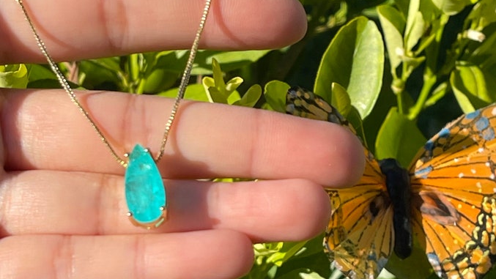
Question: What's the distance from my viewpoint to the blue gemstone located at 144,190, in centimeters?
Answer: 26.8

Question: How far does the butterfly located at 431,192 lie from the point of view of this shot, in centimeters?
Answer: 30.0

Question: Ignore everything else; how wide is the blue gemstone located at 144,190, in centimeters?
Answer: 0.9

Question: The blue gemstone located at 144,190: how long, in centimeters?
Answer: 2.0

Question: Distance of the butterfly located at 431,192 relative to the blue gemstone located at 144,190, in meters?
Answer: 0.080

